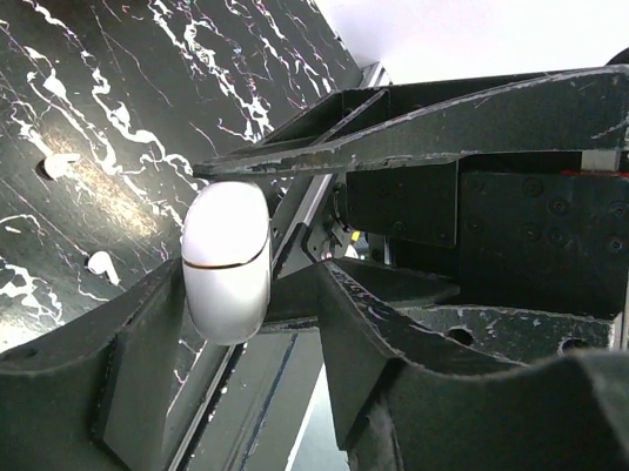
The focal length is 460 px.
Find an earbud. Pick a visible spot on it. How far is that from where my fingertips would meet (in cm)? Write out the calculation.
Where the fingertips would meet: at (248, 270), depth ≈ 14.9 cm
Earbud: at (225, 235), depth ≈ 11.8 cm
Forward = object depth − fingertip depth = 11.8 − 14.9 = -3.1 cm
Right of the fingertips ≈ -0.6 cm
Down from the fingertips ≈ -1.3 cm
Straight-line distance = √(forward² + right² + down²) = √((-3.1)² + (-0.6)² + (-1.3)²) = 3.4 cm
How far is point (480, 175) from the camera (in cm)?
15.6
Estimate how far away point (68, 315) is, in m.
0.355
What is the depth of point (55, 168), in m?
0.364
